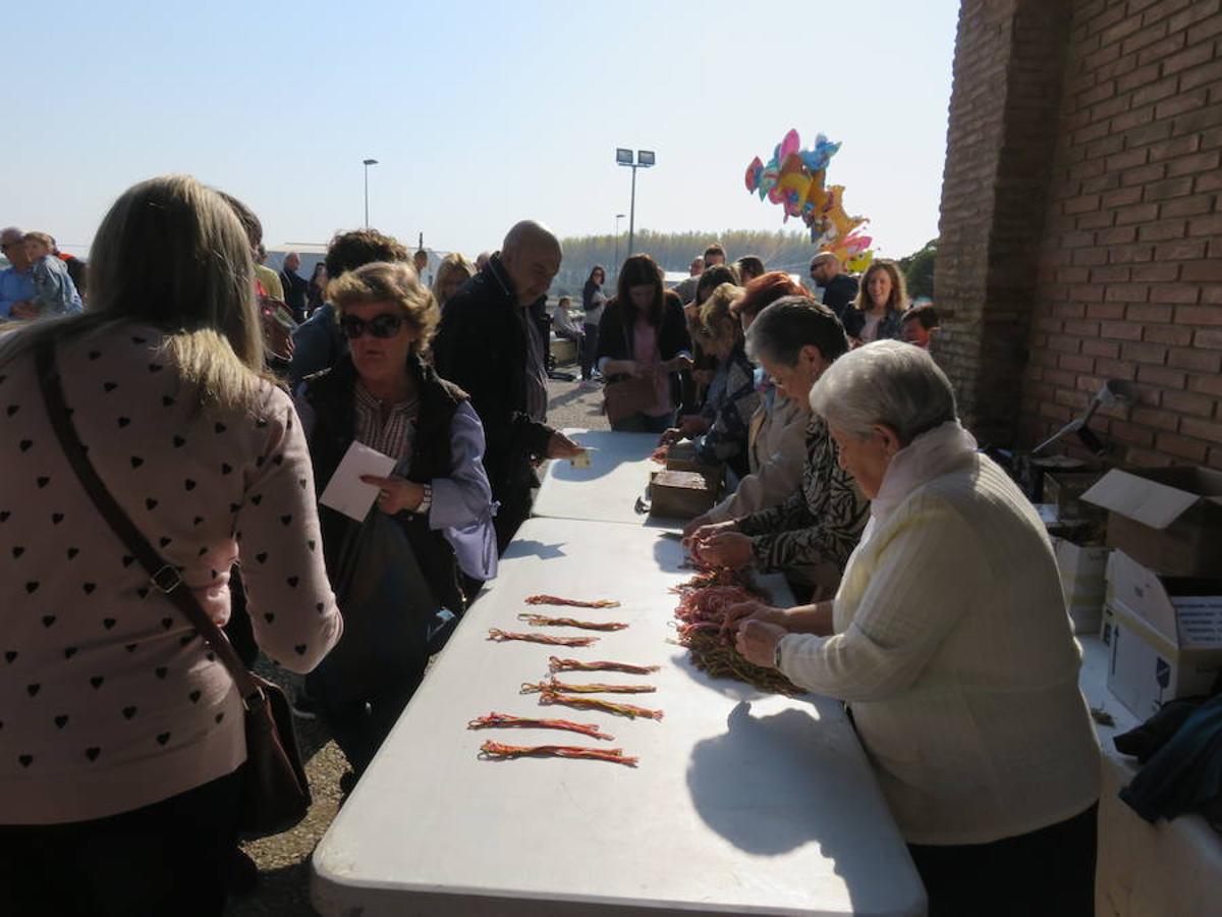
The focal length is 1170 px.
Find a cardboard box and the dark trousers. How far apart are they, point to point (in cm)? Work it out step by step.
Cardboard box: pixel (1082, 582), depth ≈ 245.3 cm
Dark trousers: pixel (368, 683), depth ≈ 243.8 cm
Offset across the image ≈ 150.5 cm
Depth offset = 245.3 − 243.8 = 1.5 cm
Straight-line distance = √(offset across the image² + depth offset²) = √(150.5² + 1.5²) = 150.5 cm
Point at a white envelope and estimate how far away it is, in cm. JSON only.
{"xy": [350, 481], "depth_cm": 221.2}
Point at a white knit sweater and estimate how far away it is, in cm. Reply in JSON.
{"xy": [957, 659], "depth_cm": 172.6}
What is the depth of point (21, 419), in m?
1.48
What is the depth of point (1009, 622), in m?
1.72
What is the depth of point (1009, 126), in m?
3.61
